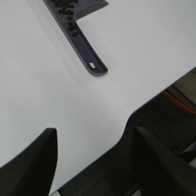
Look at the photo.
Along the gripper's pointing direction, how far is the fingertip plane from the dustpan handle located at 92,66? A rough figure will do. Use a full sentence. The fingertips would come level with the dustpan handle located at 92,66 after a forward move of 27 cm.
What side-to-side motion aligns the claw with the handle groove located at 72,28? A rough figure will do. Use a full sentence. The arm's lateral step to align the jaws with the handle groove located at 72,28 is 4 cm to the left.
Does the direction the gripper faces take it within 0.9 cm of the dustpan handle located at 92,66? Nope
In the gripper's frame, what's the up/down move from the current aim to the handle groove located at 72,28? A rough figure will do. Use a full sentence. Looking through the wrist camera, the vertical separation between the gripper's forward line and the handle groove located at 72,28 is 4 cm up.
